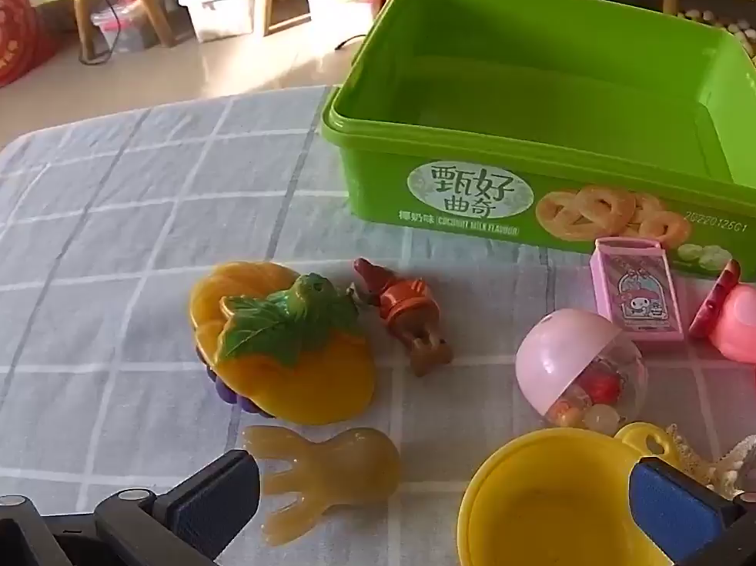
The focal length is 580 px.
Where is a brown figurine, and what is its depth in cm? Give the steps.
Position in the image: (409, 311)
Edge pixels: (375, 265), (445, 364)
Size in pixels = √((445 - 375)² + (364 - 265)²) = 121 px
Actual size ≈ 5.4 cm
Distance from the camera = focal length × actual size / size in pixels = 580 × 5.4 / 121 = 25.9 cm
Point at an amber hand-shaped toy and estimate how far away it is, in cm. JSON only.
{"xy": [353, 467], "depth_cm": 20.3}
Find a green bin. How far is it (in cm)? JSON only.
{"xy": [490, 110], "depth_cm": 37.0}
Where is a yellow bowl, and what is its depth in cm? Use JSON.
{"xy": [550, 541], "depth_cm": 21.2}
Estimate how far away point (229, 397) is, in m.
0.22
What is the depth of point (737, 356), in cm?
24.7
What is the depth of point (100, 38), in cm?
102.5
